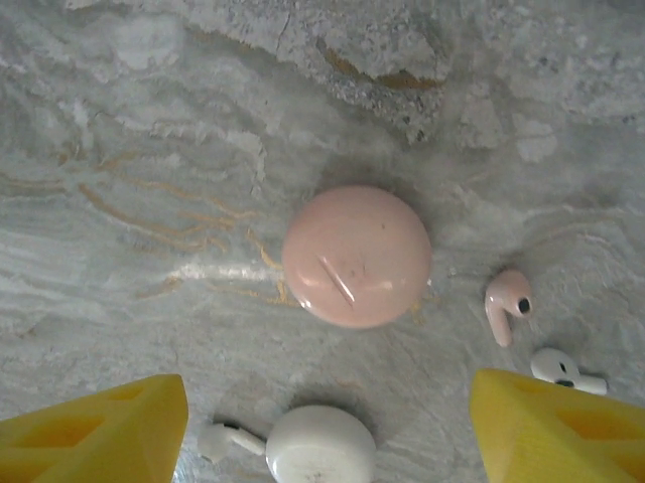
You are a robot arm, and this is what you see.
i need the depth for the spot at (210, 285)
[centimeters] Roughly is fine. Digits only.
16

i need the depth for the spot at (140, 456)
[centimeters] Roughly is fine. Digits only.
7

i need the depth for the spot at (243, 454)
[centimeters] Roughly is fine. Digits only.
20

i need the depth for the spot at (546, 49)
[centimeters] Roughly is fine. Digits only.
11

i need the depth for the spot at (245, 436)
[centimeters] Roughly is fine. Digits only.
19

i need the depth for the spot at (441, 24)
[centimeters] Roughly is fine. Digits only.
11

